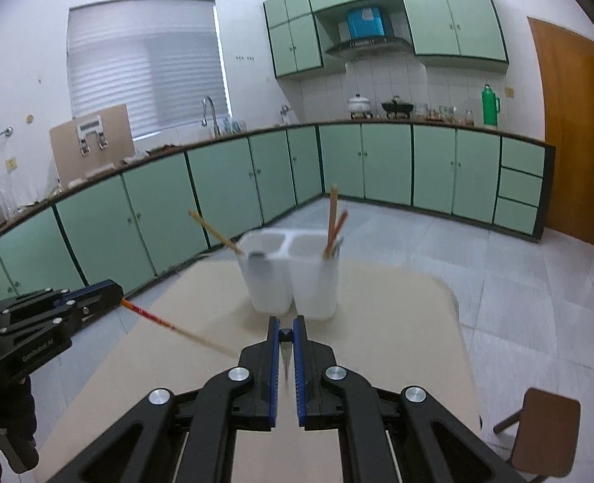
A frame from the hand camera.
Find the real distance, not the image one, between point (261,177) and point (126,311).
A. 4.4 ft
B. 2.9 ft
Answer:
A
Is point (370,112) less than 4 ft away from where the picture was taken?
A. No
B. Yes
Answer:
A
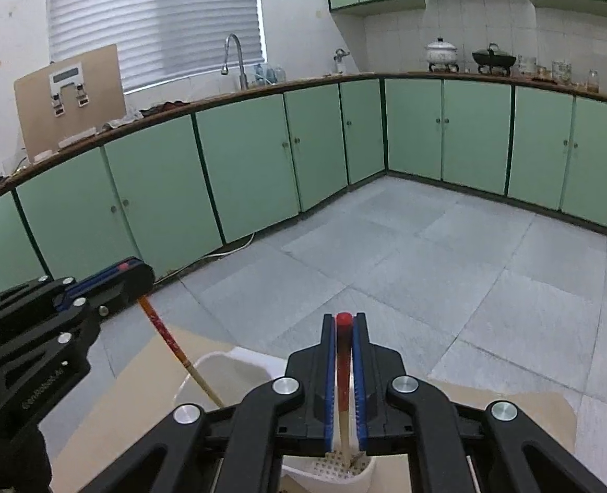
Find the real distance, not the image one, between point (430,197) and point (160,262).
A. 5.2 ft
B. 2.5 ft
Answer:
A
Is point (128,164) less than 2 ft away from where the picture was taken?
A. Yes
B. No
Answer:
B
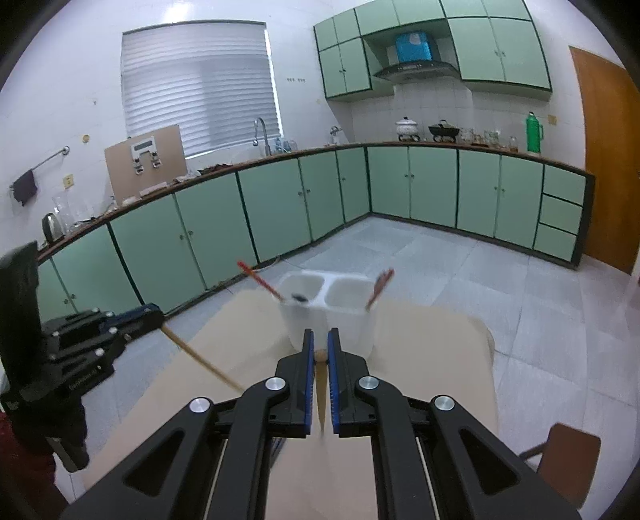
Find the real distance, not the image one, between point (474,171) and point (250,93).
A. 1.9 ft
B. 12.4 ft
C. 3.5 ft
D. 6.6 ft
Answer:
D
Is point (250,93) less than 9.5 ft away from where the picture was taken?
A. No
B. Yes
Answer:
B
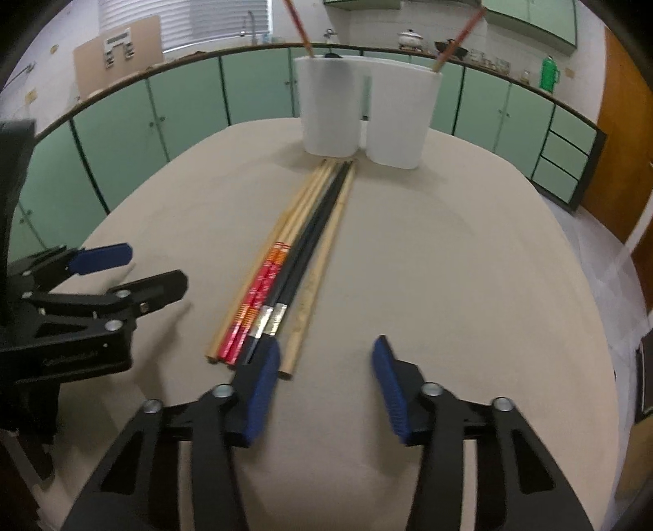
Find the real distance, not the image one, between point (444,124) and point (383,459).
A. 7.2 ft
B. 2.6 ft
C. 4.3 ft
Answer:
A
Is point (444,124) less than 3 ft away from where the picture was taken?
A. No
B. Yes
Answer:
A
